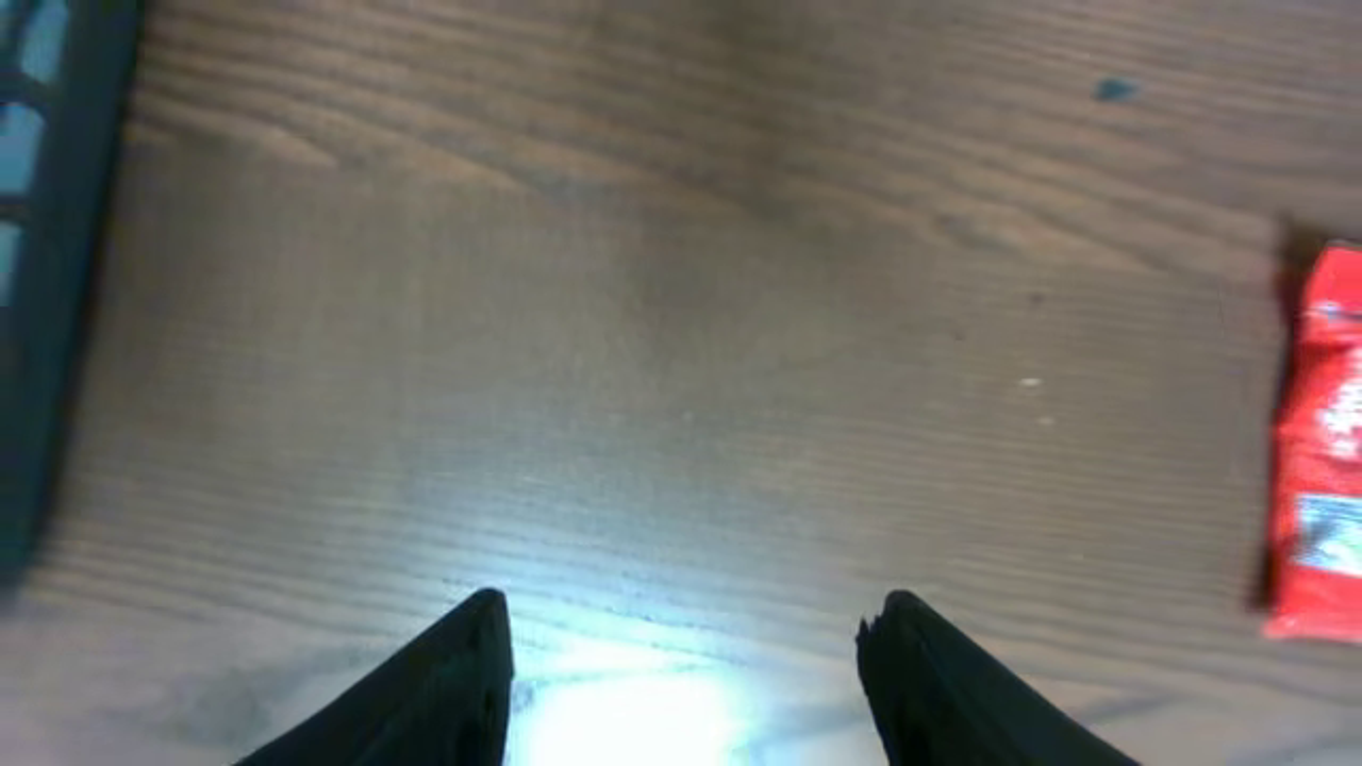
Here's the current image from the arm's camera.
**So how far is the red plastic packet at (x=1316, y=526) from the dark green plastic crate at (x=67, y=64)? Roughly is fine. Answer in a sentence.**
The straight-line distance between the red plastic packet at (x=1316, y=526) and the dark green plastic crate at (x=67, y=64) is 50 cm.

